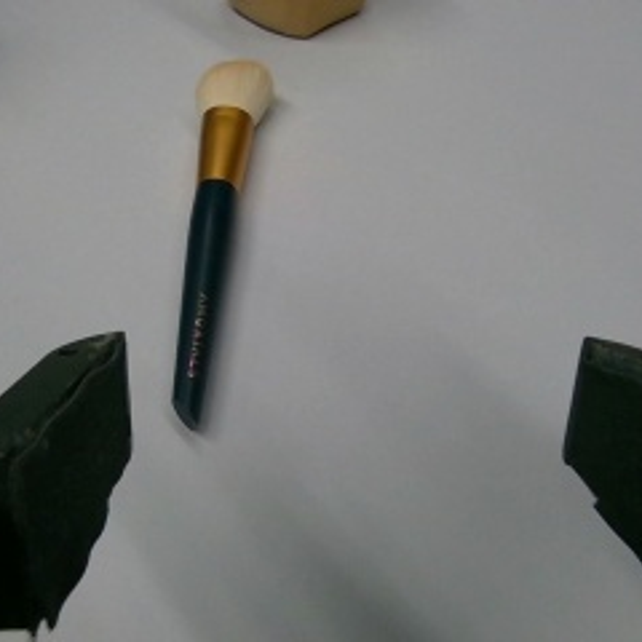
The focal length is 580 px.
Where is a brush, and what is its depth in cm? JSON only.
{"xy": [234, 86], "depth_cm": 25.1}
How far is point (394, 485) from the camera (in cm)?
16.5
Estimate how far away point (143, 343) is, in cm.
20.0
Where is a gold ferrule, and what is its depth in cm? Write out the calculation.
Position in the image: (226, 121)
Opposite edges: (202, 142), (249, 150)
Apparent size = √((249 - 202)² + (150 - 142)²) = 48 px
Real size ≈ 2.0 cm
Distance = focal length · real size / apparent size = 580 · 2.0 / 48 = 24.2 cm
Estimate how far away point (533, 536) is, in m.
0.153
